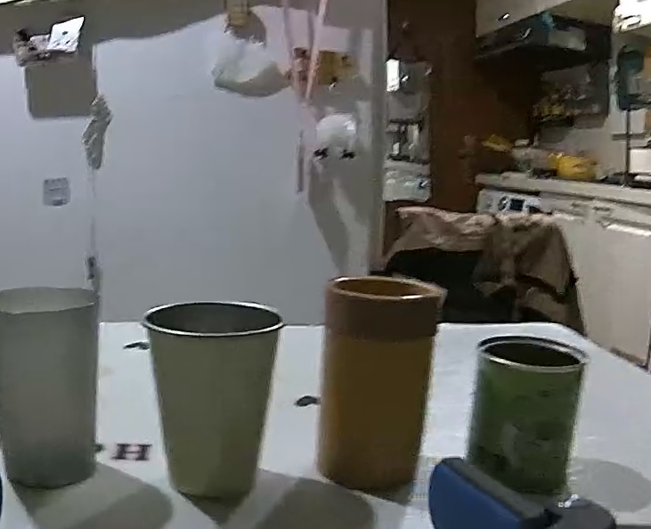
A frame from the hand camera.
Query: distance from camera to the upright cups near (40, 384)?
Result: 0.34 metres
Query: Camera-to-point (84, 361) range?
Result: 0.35 metres
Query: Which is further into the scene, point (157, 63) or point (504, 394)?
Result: Point (157, 63)
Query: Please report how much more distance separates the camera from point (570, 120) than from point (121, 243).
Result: 1.98 metres
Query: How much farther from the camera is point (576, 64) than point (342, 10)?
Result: 1.84 metres
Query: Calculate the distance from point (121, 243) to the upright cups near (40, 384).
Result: 1.00 metres
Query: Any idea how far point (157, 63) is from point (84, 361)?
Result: 1.04 metres
